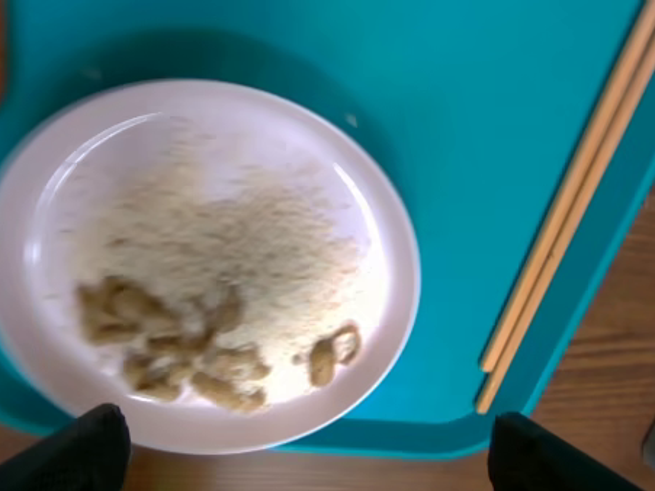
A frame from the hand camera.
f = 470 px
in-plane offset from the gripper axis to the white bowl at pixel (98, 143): Left: 84 mm, up: 32 mm.
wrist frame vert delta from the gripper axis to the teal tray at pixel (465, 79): Up: 55 mm.
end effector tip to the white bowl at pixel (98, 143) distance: 149 mm.
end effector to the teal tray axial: 133 mm.
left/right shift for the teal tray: Right: 63 mm.
